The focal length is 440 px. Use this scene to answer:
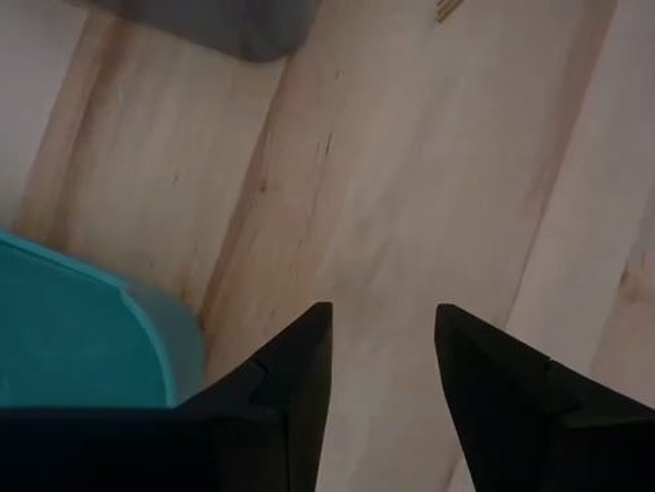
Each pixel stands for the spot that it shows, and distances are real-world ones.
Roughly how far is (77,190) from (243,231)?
0.248ft

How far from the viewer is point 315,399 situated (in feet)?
0.263

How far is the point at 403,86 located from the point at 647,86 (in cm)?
12.0

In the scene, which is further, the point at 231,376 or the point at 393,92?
the point at 393,92

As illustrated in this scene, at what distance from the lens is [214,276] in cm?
20.1

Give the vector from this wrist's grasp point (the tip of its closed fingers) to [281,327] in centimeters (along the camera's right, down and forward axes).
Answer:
(-3.6, 1.6, 9.3)

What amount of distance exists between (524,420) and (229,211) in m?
0.162

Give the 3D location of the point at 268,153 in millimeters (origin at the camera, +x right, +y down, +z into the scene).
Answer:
(-27, -42, 202)

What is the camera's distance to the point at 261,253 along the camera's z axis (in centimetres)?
20.2

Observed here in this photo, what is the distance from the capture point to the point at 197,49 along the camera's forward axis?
20.3 cm

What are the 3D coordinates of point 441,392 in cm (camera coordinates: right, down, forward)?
(5.3, 6.8, 20.2)

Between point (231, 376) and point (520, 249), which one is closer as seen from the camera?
point (231, 376)

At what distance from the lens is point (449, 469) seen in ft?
0.660

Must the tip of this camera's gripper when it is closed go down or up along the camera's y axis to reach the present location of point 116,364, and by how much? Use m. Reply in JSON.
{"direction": "down", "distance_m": 0.032}

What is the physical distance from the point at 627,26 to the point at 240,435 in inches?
10.07

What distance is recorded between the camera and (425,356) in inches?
7.95

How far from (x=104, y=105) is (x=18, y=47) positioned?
4.5 centimetres

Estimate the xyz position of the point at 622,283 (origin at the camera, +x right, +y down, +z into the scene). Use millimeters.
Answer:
(142, 18, 203)

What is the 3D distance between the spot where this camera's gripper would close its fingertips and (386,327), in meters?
0.095

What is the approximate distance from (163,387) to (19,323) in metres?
0.068

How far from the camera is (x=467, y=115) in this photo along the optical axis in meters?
0.204

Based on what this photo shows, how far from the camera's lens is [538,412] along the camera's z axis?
5.9 centimetres

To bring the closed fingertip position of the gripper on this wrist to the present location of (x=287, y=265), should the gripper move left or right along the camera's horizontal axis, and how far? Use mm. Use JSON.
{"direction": "left", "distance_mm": 34}

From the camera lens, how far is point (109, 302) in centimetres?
19.8

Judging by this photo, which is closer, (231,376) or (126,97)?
(231,376)
